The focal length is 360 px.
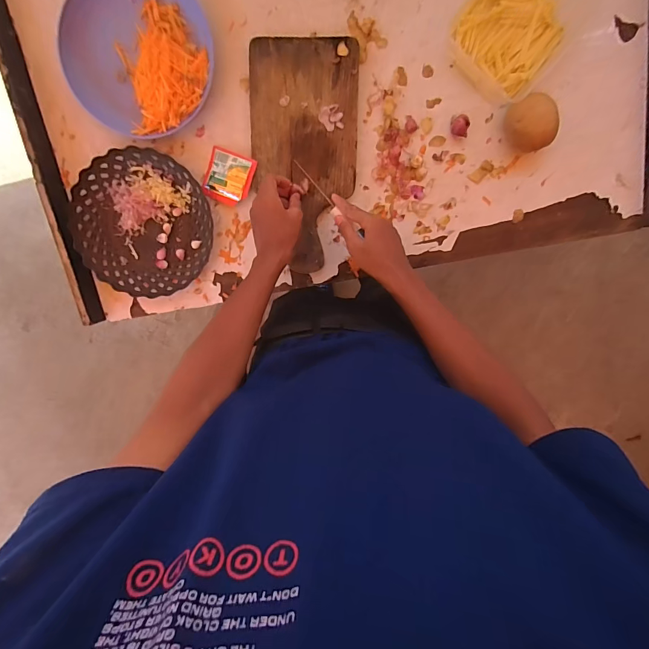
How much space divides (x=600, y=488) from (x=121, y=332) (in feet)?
5.239

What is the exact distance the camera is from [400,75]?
1.825ft

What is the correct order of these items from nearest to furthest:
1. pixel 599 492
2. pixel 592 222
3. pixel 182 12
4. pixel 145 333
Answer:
pixel 599 492
pixel 182 12
pixel 592 222
pixel 145 333

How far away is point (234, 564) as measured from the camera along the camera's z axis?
0.592ft

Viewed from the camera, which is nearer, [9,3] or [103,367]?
[9,3]

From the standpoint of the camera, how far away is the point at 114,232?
0.611 metres

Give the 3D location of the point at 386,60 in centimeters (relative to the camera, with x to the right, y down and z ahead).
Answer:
(9.6, -40.7, 55.4)

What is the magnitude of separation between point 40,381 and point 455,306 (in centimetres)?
178.7

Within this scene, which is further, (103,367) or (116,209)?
(103,367)

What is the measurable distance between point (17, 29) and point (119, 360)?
1.191m

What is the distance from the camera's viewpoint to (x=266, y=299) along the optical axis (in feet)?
1.527

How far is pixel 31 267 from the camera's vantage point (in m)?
1.395

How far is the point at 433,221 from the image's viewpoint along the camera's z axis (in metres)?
0.607

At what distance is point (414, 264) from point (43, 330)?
5.196ft

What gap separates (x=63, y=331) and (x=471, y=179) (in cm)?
160.5

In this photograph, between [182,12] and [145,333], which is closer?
[182,12]

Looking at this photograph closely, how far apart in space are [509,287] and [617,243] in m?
0.399

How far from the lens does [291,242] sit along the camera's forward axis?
51.9 centimetres

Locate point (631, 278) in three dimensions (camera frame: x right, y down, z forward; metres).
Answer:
(1.188, -0.176, 1.388)

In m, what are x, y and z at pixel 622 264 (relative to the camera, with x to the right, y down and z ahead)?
(1.127, -0.225, 1.357)

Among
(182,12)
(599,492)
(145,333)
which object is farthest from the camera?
(145,333)

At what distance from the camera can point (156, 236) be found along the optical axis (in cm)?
61.4

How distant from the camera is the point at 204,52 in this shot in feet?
1.774
